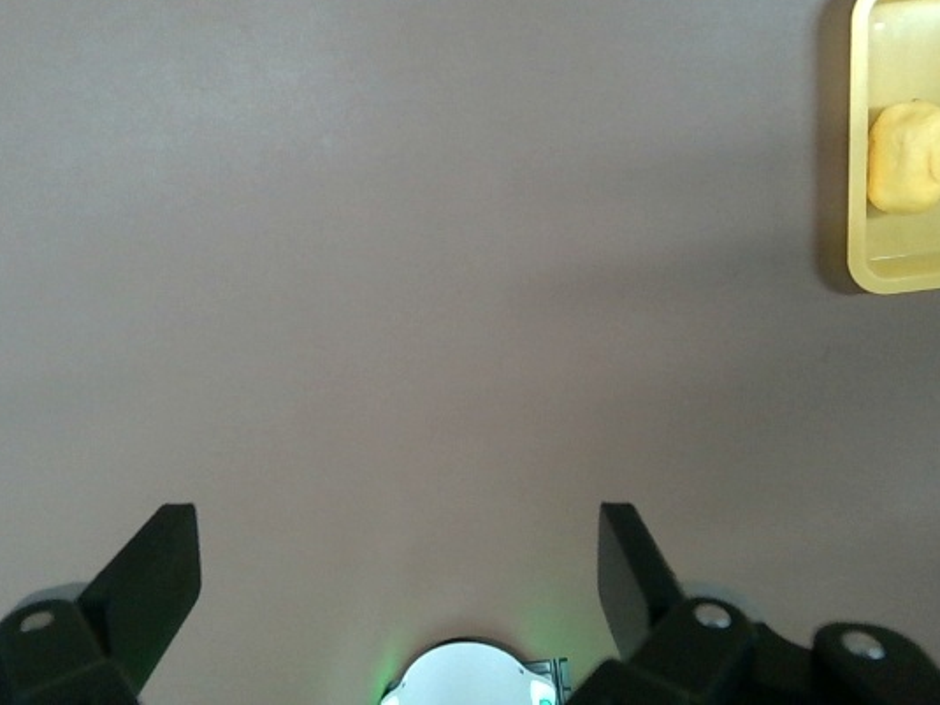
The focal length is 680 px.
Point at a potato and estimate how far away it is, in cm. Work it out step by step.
Location: (912, 152)
Endpoints: (912, 101), (912, 211)
Apparent size = 211 - 101 = 110 px
Physical size ~ 8.9 cm
Distance from the camera = focal length * physical size / apparent size = 680 * 8.9 / 110 = 55.0 cm
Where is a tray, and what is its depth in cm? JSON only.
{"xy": [926, 18], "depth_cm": 55.2}
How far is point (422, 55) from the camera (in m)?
0.572
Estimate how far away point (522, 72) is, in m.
0.572
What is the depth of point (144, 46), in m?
0.578
